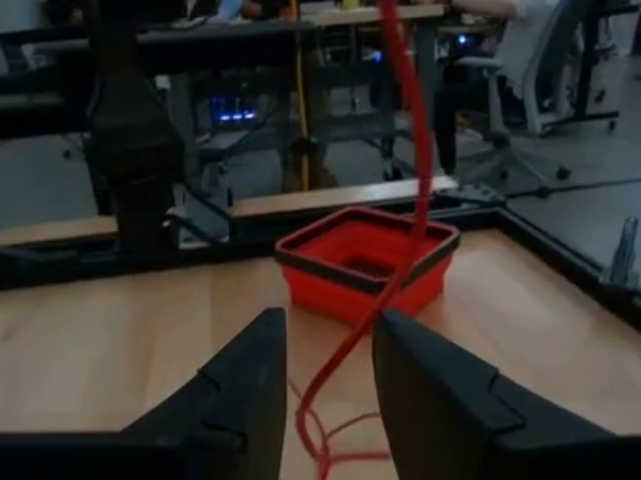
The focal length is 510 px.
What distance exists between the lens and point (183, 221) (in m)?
0.511

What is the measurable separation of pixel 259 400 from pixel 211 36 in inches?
34.44

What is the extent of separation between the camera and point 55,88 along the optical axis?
836 millimetres

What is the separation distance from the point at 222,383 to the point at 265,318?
27mm

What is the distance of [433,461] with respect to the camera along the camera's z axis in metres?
0.073

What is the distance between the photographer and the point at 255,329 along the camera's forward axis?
0.090 m

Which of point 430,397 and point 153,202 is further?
point 153,202

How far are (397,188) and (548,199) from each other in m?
2.425

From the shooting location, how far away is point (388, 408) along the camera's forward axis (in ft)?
0.298

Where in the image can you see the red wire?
(422, 156)

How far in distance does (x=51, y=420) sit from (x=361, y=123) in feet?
9.424

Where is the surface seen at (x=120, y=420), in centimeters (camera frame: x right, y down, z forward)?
(-12.5, 11.3, 30.8)

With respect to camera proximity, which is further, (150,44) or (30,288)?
(150,44)

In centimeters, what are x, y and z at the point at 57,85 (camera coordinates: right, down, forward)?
(-44.6, -26.1, 82.8)

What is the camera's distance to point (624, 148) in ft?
11.510

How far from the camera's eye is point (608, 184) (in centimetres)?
294.2

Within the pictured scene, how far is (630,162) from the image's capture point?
3.220m

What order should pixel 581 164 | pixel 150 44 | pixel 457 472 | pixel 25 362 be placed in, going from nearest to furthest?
pixel 457 472 < pixel 25 362 < pixel 150 44 < pixel 581 164
